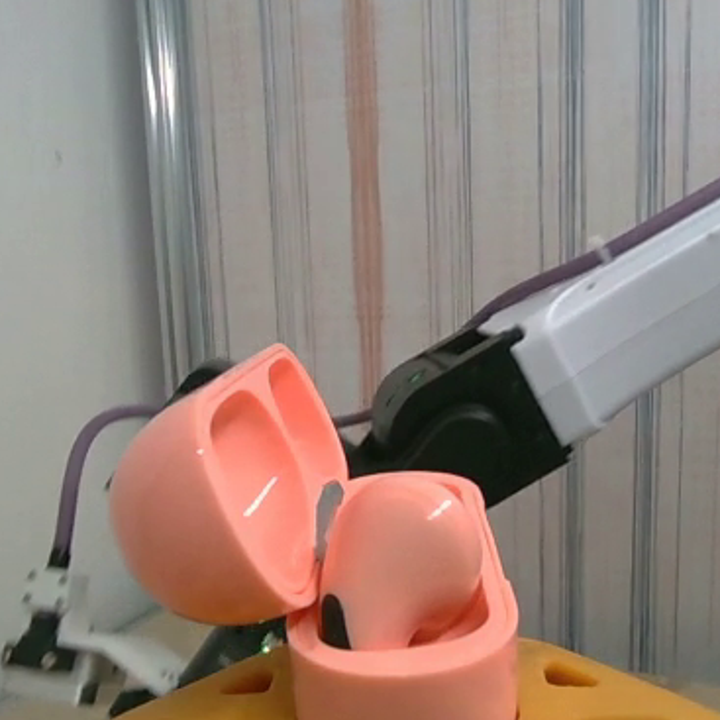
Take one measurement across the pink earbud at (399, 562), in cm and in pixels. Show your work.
Actual size: about 1.5 cm
Opposite edges: (324, 562), (481, 562)
Apparent size = 481 - 324 = 157 px
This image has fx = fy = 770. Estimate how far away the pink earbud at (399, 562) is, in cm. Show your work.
Depth = focal length * actual size / apparent size = 770 * 1.5 / 157 = 7.4 cm
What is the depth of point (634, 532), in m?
0.787
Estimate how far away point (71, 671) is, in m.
0.307
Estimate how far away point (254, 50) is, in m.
0.869
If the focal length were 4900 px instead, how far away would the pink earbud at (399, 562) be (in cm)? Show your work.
Depth = focal length * actual size / apparent size = 4900 * 1.5 / 157 = 46.8 cm
